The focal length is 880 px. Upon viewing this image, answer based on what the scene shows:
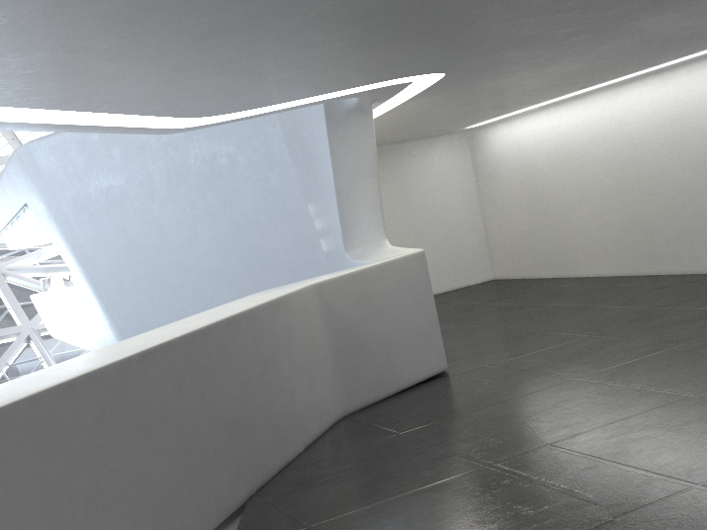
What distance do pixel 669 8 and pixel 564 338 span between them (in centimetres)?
517

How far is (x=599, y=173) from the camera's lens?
18.4 m

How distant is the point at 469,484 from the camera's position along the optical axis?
7417mm

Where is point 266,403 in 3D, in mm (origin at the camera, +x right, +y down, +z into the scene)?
(-879, 1400, 8855)

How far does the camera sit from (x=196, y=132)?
701 inches

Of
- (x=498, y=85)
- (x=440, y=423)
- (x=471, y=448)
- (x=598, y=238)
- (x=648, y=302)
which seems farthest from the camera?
(x=598, y=238)

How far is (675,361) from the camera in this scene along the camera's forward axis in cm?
1024

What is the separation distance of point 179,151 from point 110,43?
12.9m

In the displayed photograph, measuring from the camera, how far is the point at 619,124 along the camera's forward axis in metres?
17.6

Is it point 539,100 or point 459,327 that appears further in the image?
point 539,100

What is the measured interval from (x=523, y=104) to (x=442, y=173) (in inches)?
178

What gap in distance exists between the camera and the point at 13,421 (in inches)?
216

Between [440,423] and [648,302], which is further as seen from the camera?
[648,302]

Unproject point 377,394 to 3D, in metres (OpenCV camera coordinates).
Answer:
(0.30, 1.63, 11.15)

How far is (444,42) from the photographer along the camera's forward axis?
8.70 metres

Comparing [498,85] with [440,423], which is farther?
[498,85]

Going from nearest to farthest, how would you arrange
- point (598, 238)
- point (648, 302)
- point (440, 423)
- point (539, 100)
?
point (440, 423) → point (648, 302) → point (539, 100) → point (598, 238)

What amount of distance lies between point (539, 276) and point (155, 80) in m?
15.3

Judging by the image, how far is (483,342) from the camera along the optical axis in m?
13.9

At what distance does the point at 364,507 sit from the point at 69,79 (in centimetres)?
412

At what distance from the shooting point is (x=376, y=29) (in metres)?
7.23

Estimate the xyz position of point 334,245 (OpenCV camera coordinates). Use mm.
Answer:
(-322, -329, 14915)

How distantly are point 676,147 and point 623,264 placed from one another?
2.90 metres
